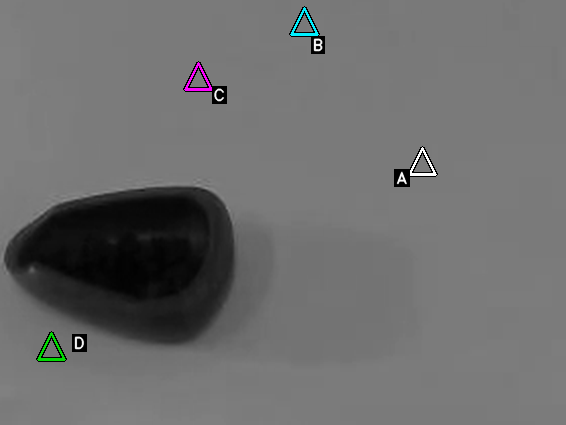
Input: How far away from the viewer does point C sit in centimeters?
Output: 63.0 centimeters from the camera.
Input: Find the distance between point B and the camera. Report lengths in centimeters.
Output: Estimated at 65.8 centimeters.
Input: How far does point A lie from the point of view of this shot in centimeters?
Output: It's about 57.5 centimeters away.
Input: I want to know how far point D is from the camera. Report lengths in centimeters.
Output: Looks like 50.8 centimeters.
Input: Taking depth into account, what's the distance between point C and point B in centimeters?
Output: About 6.8 centimeters, straight-line.
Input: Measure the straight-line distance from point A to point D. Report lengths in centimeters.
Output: That's roughly 18.9 centimeters.
